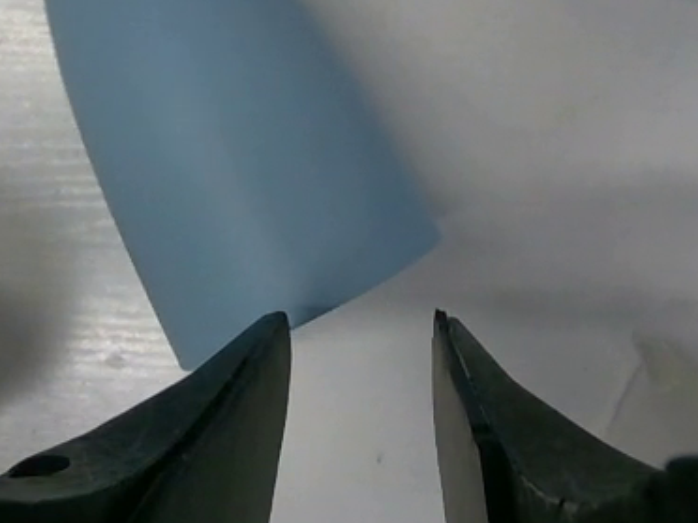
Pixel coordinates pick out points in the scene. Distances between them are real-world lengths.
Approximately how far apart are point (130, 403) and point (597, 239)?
6.45 inches

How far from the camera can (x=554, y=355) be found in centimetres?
25.0

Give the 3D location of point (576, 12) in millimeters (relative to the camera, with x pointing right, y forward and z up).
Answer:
(73, 231, 80)

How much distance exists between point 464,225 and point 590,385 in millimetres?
72

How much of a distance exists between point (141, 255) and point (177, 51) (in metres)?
0.049

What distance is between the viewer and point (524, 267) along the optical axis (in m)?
0.244

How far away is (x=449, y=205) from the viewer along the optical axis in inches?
9.42

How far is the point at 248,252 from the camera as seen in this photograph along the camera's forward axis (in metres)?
0.162

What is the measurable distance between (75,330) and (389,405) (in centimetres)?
10.5

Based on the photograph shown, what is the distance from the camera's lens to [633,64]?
23.4 centimetres

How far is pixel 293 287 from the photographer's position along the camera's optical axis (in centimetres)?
16.1

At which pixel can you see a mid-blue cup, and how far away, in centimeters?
[229,117], 16.4 centimeters

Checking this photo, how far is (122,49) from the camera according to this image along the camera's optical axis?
0.555 ft

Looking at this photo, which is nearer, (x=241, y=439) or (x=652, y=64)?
(x=241, y=439)

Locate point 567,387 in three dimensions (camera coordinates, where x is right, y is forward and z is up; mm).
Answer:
(75, 252, -43)

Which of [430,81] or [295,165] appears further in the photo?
[430,81]

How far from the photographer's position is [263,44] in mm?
170

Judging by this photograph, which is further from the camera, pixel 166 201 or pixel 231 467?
pixel 166 201
